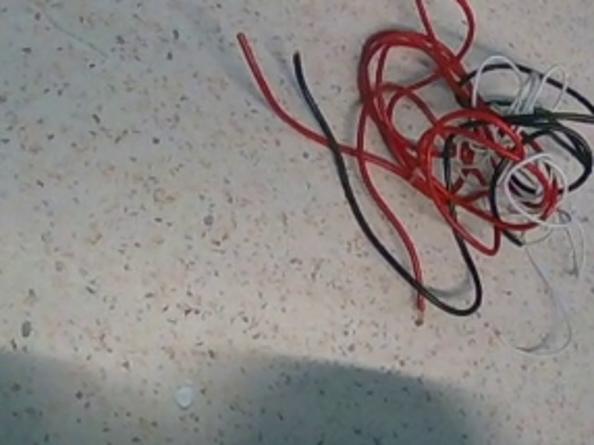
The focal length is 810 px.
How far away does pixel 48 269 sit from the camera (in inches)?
11.69

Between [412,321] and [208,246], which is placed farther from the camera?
[412,321]

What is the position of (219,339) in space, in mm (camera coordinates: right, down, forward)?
(-30, 46, 327)

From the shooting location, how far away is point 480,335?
1.338 feet

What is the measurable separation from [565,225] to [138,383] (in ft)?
0.915

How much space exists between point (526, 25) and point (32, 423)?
0.378 metres

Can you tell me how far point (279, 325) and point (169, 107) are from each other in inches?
4.04

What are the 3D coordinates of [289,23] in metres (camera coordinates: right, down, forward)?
(-0.003, -0.097, 0.392)

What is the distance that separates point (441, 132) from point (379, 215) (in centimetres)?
5.0

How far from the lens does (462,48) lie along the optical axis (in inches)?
16.96

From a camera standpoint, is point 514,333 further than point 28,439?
Yes

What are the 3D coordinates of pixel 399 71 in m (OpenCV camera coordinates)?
(0.055, -0.080, 0.425)

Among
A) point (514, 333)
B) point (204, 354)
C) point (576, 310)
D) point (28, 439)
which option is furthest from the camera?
point (576, 310)

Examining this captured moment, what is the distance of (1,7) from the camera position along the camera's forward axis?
1.026ft

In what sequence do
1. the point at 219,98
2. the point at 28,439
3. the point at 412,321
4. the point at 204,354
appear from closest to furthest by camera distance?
the point at 28,439
the point at 204,354
the point at 219,98
the point at 412,321

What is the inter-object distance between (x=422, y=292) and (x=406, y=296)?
16 mm

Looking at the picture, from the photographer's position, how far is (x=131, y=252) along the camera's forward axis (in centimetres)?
31.6

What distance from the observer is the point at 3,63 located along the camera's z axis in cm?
30.7

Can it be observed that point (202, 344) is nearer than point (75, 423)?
No

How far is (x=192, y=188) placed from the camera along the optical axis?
33.9cm

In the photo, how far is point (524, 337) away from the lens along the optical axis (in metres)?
0.425

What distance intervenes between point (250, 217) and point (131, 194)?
0.054 metres

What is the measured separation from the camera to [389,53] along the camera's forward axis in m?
0.425
